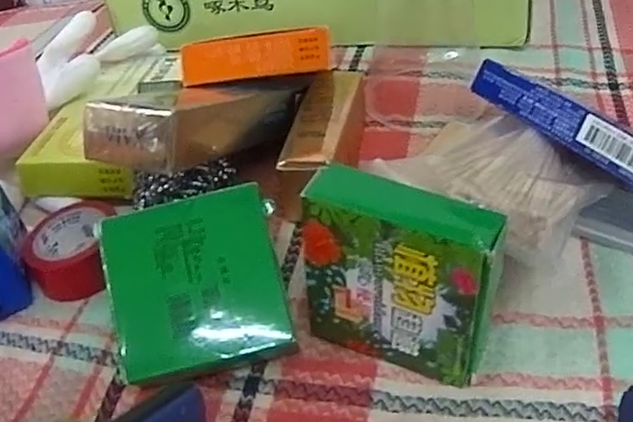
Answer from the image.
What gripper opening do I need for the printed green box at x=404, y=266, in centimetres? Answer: 6.4
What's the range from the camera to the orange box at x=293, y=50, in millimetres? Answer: 267
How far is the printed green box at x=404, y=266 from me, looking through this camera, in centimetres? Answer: 19.7
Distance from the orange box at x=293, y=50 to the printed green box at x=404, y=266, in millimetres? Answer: 122
